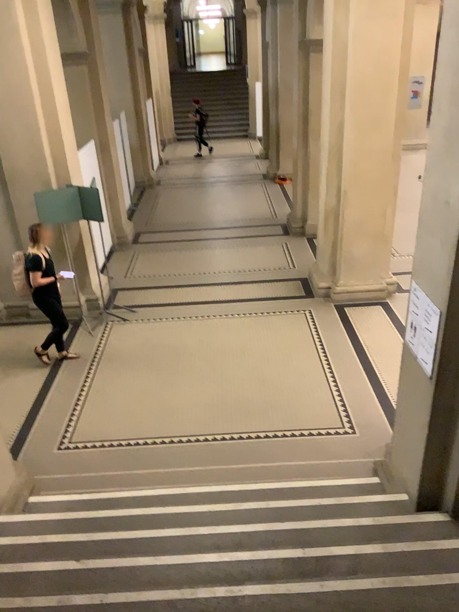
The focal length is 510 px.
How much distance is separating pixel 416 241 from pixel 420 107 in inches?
29.9

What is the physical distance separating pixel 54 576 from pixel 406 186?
294cm

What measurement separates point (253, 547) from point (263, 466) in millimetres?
1328

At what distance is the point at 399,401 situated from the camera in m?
3.36

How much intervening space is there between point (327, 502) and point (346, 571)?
2.84 ft

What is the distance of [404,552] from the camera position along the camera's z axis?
9.22 ft

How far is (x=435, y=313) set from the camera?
2.94m

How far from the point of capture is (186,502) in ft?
11.8

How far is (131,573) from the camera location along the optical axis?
272 cm

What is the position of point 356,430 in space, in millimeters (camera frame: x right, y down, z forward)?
(1157, 1187, 4609)

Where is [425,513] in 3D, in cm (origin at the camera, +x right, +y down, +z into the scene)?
(126, 137, 325)

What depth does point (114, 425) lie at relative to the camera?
4891mm

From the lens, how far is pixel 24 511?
3580 mm

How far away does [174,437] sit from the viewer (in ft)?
15.4

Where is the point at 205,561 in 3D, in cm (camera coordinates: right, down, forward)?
(-13, 144, 279)

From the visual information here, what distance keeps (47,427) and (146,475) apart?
4.21 ft

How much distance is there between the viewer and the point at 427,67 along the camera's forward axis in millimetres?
2725
